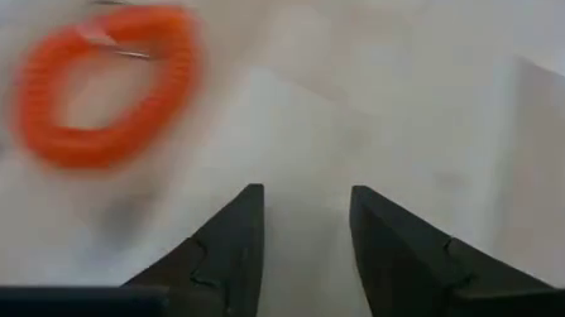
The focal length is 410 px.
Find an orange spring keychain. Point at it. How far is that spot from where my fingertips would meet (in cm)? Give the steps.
Where the fingertips would meet: pixel (311, 206), depth ≈ 11.0 cm
Orange spring keychain: pixel (157, 24), depth ≈ 12.7 cm
Ahead = object depth - fingertip depth = 12.7 - 11.0 = 1.7 cm
Right of the fingertips ≈ -4.6 cm
Down from the fingertips ≈ -5.4 cm
Straight-line distance = √(ahead² + right² + down²) = √(1.7² + (-4.6)² + (-5.4)²) = 7.3 cm
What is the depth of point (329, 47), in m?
0.145
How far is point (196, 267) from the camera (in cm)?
6.4
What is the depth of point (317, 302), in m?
0.105
